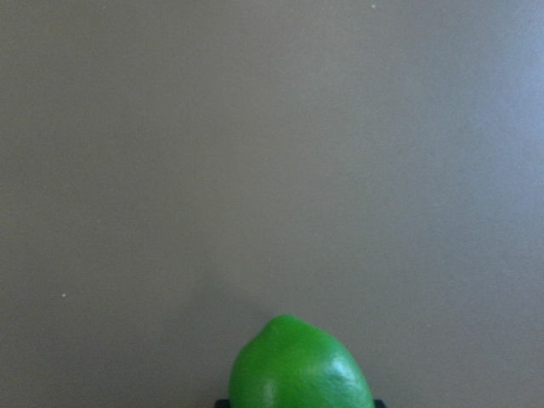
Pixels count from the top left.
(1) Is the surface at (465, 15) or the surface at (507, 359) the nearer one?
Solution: Pretty sure it's the surface at (507, 359).
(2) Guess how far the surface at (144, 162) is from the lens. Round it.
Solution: Looks like 0.20 m.
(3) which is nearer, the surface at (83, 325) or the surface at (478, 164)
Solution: The surface at (83, 325) is closer to the camera.
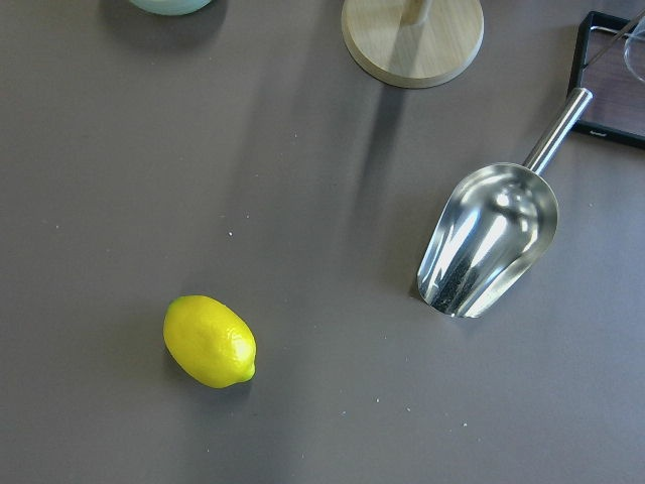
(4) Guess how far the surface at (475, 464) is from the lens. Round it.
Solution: Looks like 0.41 m.
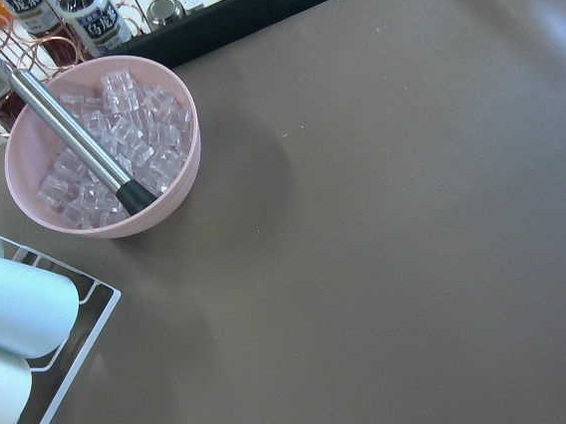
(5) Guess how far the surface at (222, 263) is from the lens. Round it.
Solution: Looks like 0.50 m.
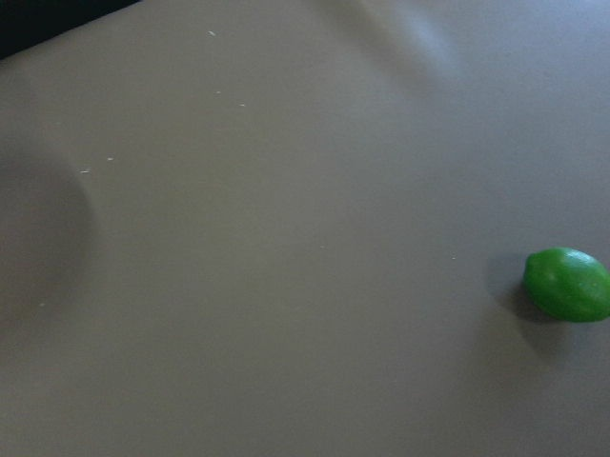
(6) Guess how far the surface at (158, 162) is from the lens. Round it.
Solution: Looks like 0.41 m.
